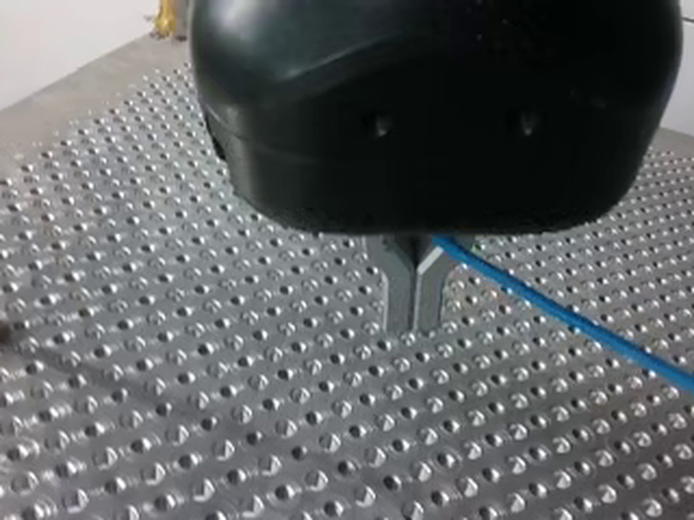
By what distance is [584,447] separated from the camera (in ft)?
1.010

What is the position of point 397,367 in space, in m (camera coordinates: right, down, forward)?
(0.026, 0.055, 0.336)

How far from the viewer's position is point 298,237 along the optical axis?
0.408 m

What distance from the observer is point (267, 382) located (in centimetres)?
30.5

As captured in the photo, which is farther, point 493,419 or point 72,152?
point 72,152

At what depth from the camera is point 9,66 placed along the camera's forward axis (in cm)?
133.8

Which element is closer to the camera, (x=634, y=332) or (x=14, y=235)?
(x=14, y=235)

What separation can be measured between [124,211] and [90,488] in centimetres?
19.5

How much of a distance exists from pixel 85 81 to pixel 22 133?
10.2cm

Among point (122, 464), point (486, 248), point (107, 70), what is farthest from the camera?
point (107, 70)

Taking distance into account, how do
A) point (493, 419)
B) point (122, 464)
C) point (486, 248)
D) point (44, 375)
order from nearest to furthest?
point (122, 464), point (44, 375), point (493, 419), point (486, 248)

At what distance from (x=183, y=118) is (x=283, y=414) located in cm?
29.9

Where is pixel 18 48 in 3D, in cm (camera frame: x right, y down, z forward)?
(-63.8, -41.1, 130.9)

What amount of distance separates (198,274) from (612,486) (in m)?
0.232

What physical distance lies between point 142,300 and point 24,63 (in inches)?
46.81

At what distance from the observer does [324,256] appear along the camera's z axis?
395mm

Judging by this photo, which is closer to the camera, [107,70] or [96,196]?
[96,196]

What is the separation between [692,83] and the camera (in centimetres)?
107.6

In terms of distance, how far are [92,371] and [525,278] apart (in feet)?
0.851

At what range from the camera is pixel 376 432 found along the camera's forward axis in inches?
11.50

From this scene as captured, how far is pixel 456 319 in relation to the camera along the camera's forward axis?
36.9 centimetres

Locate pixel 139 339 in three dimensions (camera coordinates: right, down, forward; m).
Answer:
(-0.098, 0.038, 0.314)

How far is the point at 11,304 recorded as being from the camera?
0.317m
